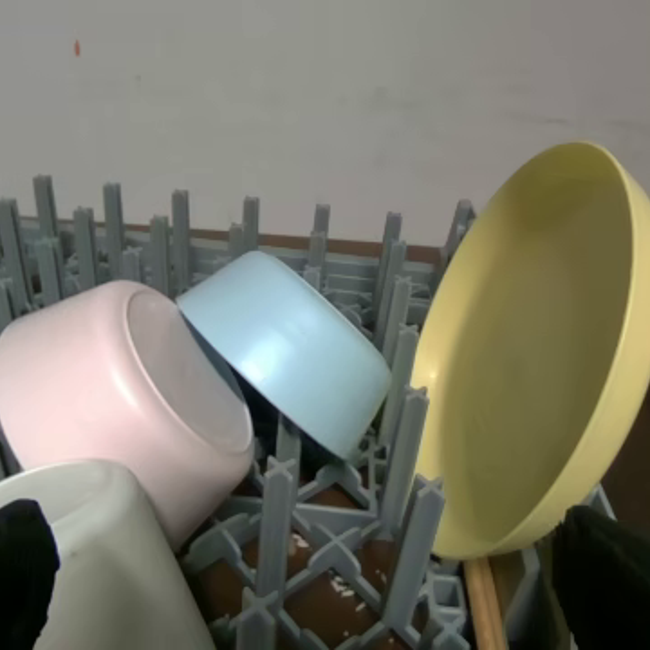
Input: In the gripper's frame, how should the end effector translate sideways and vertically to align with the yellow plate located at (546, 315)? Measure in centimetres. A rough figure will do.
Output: Right 11 cm / down 4 cm.
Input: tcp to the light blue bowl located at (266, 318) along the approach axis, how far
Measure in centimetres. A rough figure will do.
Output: 15 cm.
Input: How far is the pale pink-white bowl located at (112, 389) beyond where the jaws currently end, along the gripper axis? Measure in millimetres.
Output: 101 mm.
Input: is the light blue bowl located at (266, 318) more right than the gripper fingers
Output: No.
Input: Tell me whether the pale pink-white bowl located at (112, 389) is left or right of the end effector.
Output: Left.
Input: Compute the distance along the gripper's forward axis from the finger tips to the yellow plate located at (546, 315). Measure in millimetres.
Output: 176 mm.
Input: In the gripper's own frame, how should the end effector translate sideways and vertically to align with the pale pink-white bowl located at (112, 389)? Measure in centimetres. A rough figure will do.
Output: Left 7 cm / down 4 cm.
